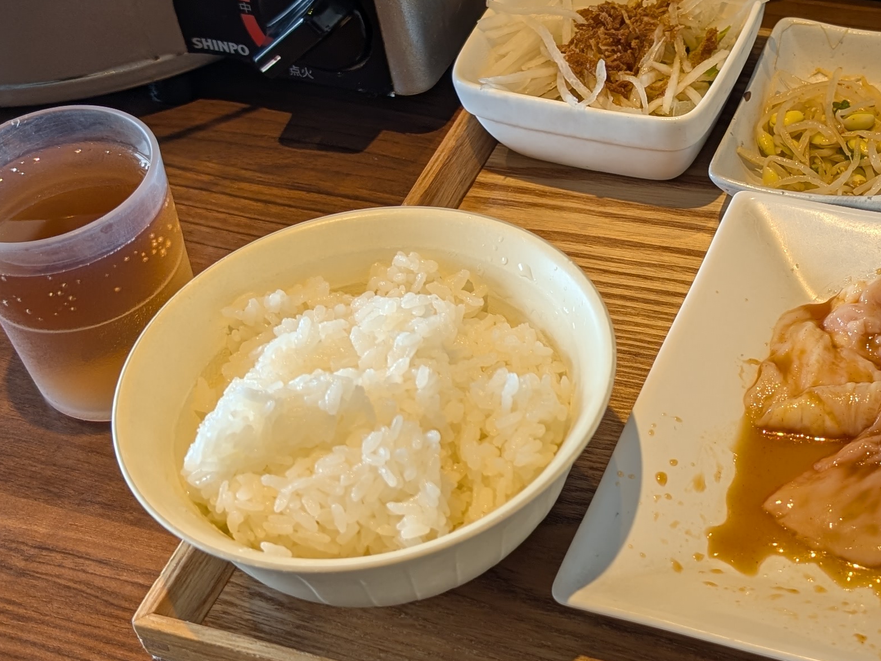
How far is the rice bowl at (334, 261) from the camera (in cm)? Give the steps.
Endpoints: (111, 404), (606, 404)
Real span: about 15.2 cm
Span in pixels = 606 - 111 = 495 px
Focal length: about 1590 px
Distance = focal length * real span / span in pixels = 1590 * 15.2 / 495 = 48.8 cm
